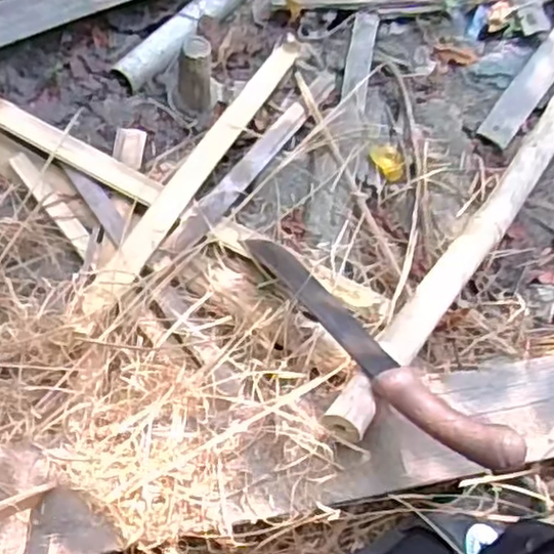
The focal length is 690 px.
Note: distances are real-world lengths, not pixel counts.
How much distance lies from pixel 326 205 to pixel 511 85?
0.355m

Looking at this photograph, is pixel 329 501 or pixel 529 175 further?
pixel 529 175

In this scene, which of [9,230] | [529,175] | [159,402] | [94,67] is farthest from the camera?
[94,67]

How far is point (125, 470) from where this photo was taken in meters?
0.568

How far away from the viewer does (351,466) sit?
2.097ft

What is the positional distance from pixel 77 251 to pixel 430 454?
1.528ft

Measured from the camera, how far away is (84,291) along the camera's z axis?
732 millimetres

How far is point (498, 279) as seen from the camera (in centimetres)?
94.9

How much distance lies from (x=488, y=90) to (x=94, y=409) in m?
0.763

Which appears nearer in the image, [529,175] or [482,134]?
[529,175]

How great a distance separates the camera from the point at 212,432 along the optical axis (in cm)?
60.6

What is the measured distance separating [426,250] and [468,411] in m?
0.283

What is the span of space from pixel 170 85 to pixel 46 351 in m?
0.466

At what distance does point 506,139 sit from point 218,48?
0.421 m

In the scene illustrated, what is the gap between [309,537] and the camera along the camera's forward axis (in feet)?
2.204

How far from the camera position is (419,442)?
665 mm

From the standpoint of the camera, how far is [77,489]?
1.834 feet

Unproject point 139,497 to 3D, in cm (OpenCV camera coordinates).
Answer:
(-11.6, 18.7, 56.0)

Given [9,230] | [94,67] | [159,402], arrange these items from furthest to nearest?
[94,67], [9,230], [159,402]

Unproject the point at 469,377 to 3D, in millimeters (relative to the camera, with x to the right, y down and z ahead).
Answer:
(186, 102, 711)

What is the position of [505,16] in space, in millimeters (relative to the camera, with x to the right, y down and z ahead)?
(315, -360, 1118)

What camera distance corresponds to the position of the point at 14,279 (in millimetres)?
797

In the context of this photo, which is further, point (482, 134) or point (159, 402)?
point (482, 134)
